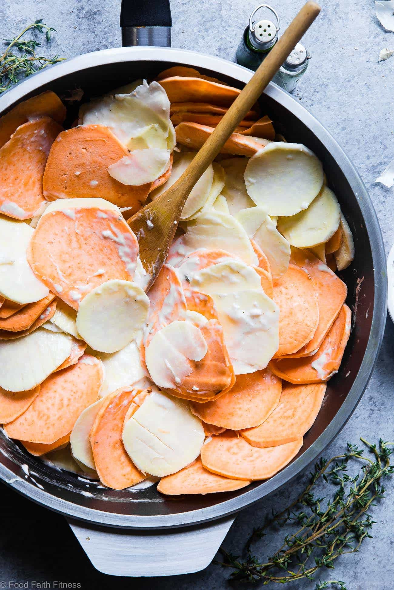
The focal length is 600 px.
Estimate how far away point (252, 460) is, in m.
0.40
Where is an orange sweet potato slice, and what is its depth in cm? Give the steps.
Pixel: (81, 250)
Edge pixels: (28, 260), (137, 241)
Apparent size = sqrt((137 - 28)^2 + (260 - 241)^2) = 111 px
Actual size ≈ 7.6 cm
Distance from the camera = focal length * actual size / apparent size = 600 * 7.6 / 111 = 41.1 cm
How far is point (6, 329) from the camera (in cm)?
39.6
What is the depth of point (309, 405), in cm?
41.4
